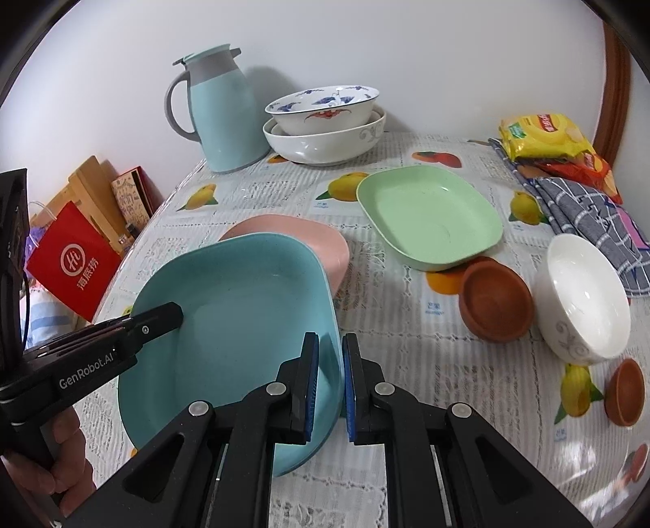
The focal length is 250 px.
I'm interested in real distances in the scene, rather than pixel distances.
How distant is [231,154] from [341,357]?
1.346ft

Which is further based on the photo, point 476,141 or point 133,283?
point 476,141

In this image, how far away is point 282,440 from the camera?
6.2cm

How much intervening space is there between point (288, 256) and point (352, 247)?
0.108m

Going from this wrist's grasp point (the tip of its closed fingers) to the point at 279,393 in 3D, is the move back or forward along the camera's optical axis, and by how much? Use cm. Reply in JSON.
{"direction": "back", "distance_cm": 5.6}

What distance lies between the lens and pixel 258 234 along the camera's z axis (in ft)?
0.502

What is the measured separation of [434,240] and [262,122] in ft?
1.210

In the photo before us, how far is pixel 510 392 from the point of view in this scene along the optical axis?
142 millimetres

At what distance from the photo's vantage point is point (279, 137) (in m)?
0.296

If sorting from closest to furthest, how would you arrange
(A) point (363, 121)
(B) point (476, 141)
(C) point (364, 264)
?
(C) point (364, 264) < (A) point (363, 121) < (B) point (476, 141)

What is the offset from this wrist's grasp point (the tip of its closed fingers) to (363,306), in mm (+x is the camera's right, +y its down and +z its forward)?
(27, -12, 79)

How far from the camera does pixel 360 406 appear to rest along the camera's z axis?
0.070m

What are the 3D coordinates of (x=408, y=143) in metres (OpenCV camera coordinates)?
(0.138, -0.234, 0.381)

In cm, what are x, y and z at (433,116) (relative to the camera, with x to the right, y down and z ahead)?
(20.3, -31.7, 38.9)

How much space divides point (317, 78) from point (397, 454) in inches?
20.75

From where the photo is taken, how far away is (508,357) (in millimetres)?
160

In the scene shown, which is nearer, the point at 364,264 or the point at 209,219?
the point at 364,264

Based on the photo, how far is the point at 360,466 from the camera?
5.24 inches

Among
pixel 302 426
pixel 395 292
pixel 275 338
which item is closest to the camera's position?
pixel 302 426

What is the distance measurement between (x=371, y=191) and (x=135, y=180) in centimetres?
70.8

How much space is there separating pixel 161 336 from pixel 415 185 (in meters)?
0.305

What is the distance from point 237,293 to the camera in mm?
157

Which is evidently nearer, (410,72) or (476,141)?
(410,72)

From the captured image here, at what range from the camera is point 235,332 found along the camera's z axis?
144 millimetres

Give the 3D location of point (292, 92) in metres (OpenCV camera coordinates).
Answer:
(-0.075, -0.363, 0.392)

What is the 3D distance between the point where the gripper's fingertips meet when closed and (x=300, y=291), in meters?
0.038

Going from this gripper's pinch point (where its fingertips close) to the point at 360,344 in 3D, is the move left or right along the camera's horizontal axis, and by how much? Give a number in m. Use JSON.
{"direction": "right", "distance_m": 0.022}
